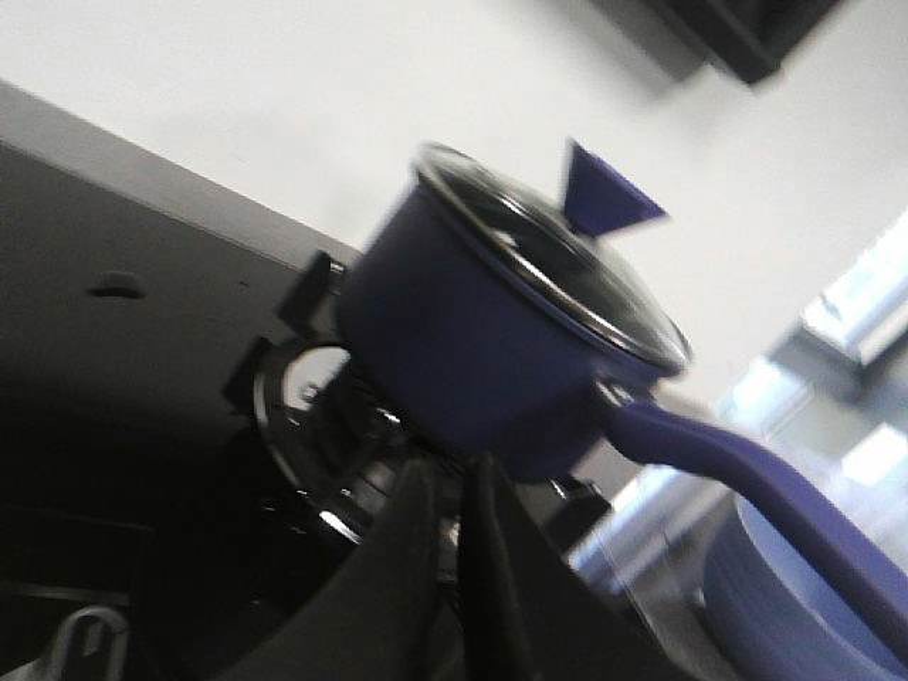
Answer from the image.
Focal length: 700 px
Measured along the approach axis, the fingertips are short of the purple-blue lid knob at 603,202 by 22 cm.
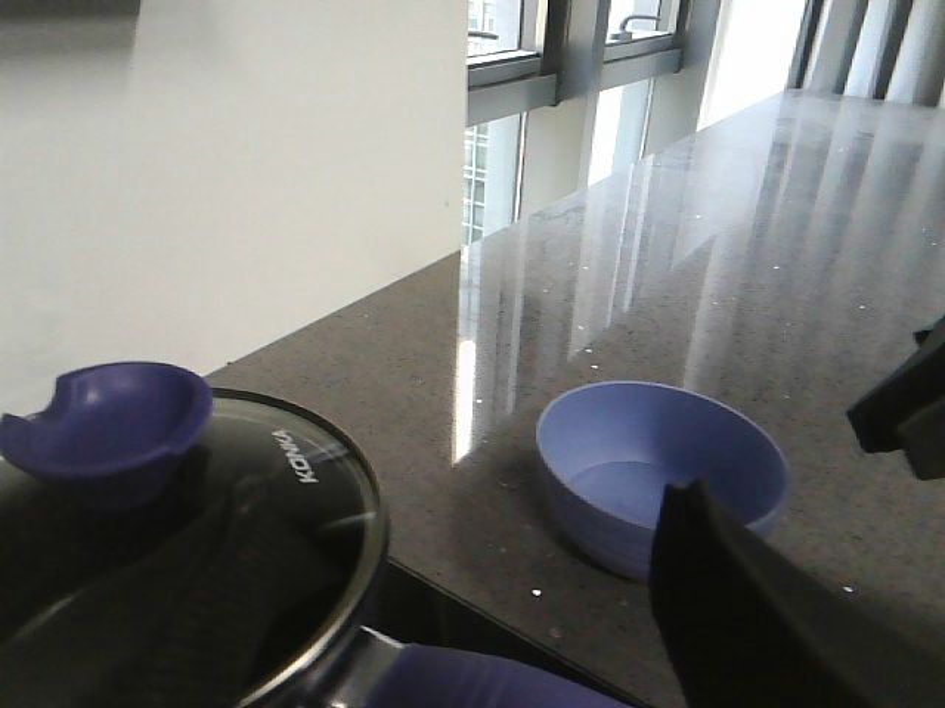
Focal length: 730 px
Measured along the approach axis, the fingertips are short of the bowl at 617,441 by 34 cm.
